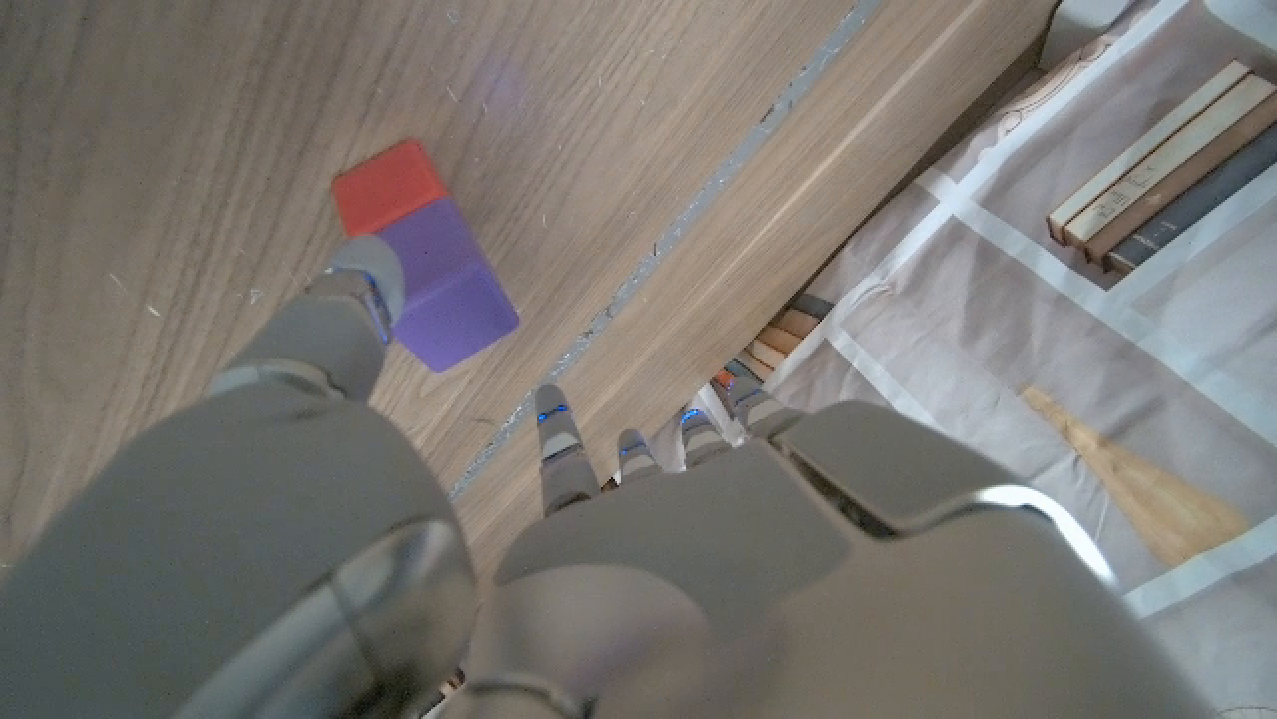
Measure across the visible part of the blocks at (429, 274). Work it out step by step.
True size ≈ 8.8 cm
Opposite edges: (367, 161), (473, 354)
Size in the image = √((473 − 367)² + (354 − 161)²) = 220 px
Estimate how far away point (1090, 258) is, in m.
0.370
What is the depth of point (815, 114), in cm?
31.9
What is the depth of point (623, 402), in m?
0.490
